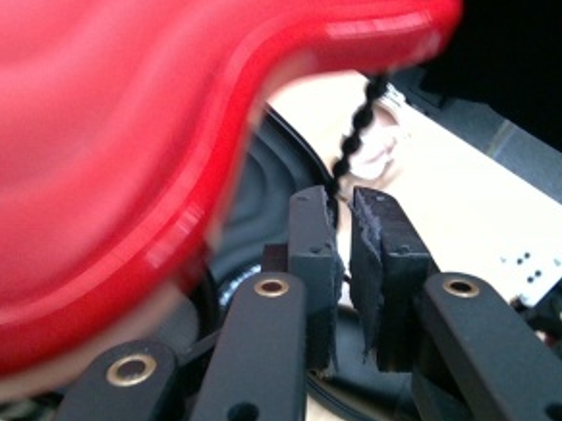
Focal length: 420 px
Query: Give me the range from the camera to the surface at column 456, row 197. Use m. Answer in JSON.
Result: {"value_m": 0.543}
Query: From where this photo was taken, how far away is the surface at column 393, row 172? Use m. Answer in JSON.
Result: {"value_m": 0.551}
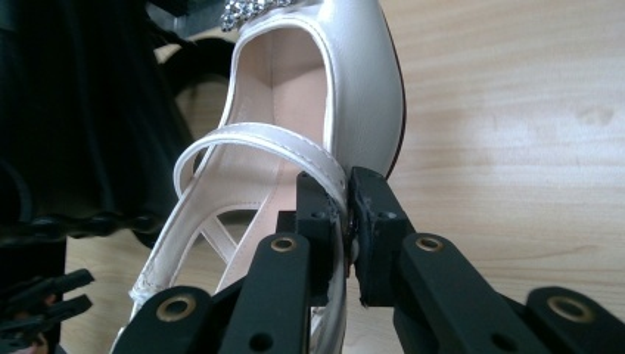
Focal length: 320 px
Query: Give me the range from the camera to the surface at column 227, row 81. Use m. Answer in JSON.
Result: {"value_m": 0.407}
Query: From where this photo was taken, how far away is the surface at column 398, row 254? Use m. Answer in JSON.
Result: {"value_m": 0.077}
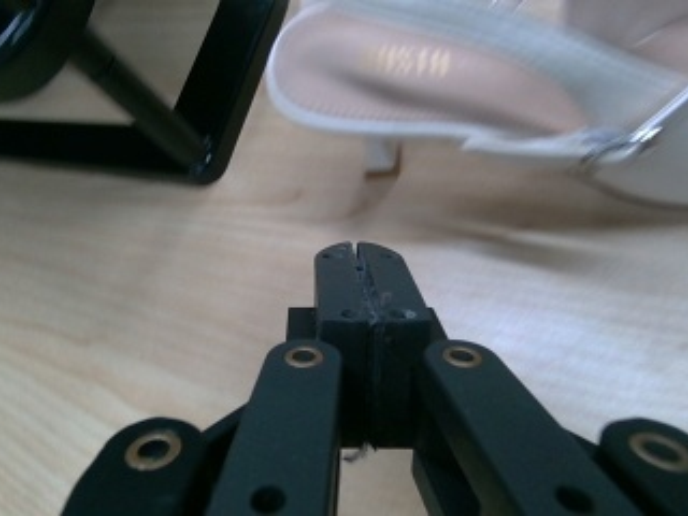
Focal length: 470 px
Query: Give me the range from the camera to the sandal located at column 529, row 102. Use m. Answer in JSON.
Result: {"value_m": 0.138}
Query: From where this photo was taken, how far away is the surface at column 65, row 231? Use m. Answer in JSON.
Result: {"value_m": 0.258}
